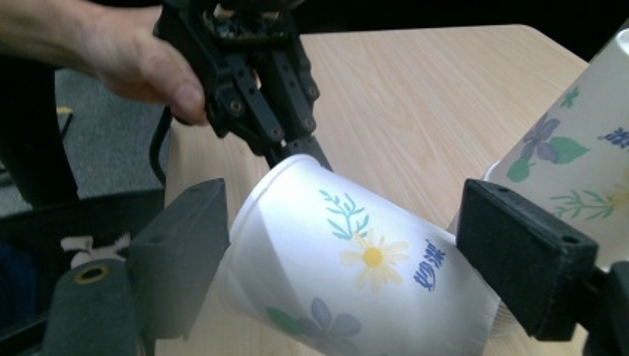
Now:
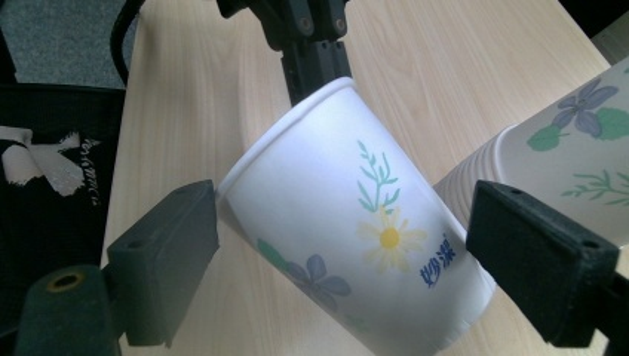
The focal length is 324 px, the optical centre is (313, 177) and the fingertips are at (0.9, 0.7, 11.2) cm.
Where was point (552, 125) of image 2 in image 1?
[521, 157]
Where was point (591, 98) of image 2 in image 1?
[543, 130]
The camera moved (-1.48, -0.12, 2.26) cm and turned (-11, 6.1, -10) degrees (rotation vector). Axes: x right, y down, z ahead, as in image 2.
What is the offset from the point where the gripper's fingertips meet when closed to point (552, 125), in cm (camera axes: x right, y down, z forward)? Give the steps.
Same point in image 1: (521, 157)
Lens distortion: small
Without the rotation = (521, 157) rotated by (11, -6.1, 10) degrees = (484, 129)
Disparity in x = 484 - 552 = -68 px
Pixels from centre = 484 - 313 = 171 px
Depth = (focal length * move right - pixels from centre * move ahead) / disparity = (324 * (-1.48) - 171 * 2.26) / (-68) = (-479.52 - 386.46) / (-68) = -865.98 / (-68) = 12.7 cm
Right of the camera = (x - centre x) * depth / focal length = (552 - 313) * 12.7 / 324 = 9.4 cm
Down from the camera = (y - centre y) * depth / focal length = (125 - 177) * 12.7 / 324 = -2.0 cm
From the fingertips = (right, down, depth) - fingertips = (9.4, -2.0, 12.7) - (0.9, 0.7, 11.2) = (8.5, -2.7, 1.5) cm
Is that point where the fingertips would close? no
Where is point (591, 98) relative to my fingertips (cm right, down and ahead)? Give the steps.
Same point in image 1: (543, 130)
Lens distortion: small
Without the rotation = (543, 130) rotated by (11, -6.1, 10) degrees = (511, 107)
Disparity in x = 511 - 591 = -80 px
Pixels from centre = 511 - 313 = 198 px
Depth = (focal length * move right - pixels from centre * move ahead) / disparity = (324 * (-1.48) - 198 * 2.26) / (-80) = (-479.52 - 447.48) / (-80) = -927 / (-80) = 11.6 cm
Right of the camera = (x - centre x) * depth / focal length = (591 - 313) * 11.6 / 324 = 10.0 cm
Down from the camera = (y - centre y) * depth / focal length = (98 - 177) * 11.6 / 324 = -2.8 cm
From the fingertips = (right, down, depth) - fingertips = (10.0, -2.8, 11.6) - (0.9, 0.7, 11.2) = (9.1, -3.5, 0.4) cm
Is that point where the fingertips would close? no
